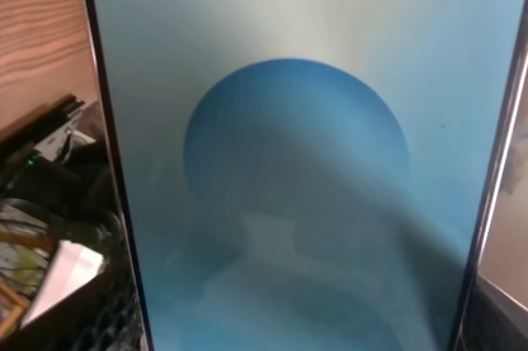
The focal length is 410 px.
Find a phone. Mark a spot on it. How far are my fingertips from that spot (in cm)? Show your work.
Where the fingertips would meet: at (290, 282), depth ≈ 9.5 cm
Phone: at (312, 29), depth ≈ 6.1 cm
Ahead = object depth − fingertip depth = 6.1 − 9.5 = -3.4 cm
Right of the fingertips ≈ 0.4 cm
Down from the fingertips ≈ -5.0 cm
Total distance = √(ahead² + right² + down²) = √((-3.4)² + 0.4² + (-5.0)²) = 6.1 cm
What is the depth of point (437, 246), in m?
0.074
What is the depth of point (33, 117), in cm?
48.0
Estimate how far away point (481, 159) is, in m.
0.067
